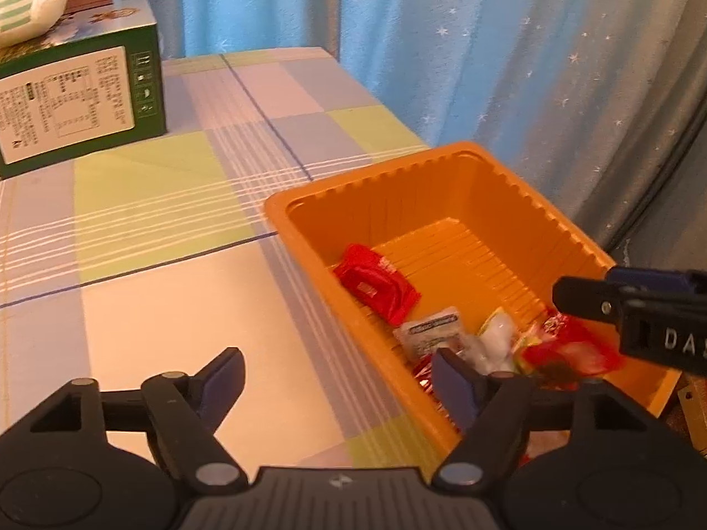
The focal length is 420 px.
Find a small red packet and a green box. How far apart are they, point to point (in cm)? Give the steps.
Small red packet: at (364, 272), depth: about 29.2 cm
Green box: at (67, 94), depth: about 32.0 cm
Offset across the image: about 32.8 cm
Depth offset = 32.0 - 29.2 = 2.8 cm
Straight-line distance = sqrt(offset across the image^2 + depth offset^2) = sqrt(32.8^2 + 2.8^2) = 32.9 cm
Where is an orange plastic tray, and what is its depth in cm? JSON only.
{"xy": [476, 240], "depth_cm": 36.9}
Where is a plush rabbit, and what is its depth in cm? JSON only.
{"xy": [37, 1], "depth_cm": 25.4}
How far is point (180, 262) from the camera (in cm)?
30.6
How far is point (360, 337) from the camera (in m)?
0.21
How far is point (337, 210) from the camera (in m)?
0.30
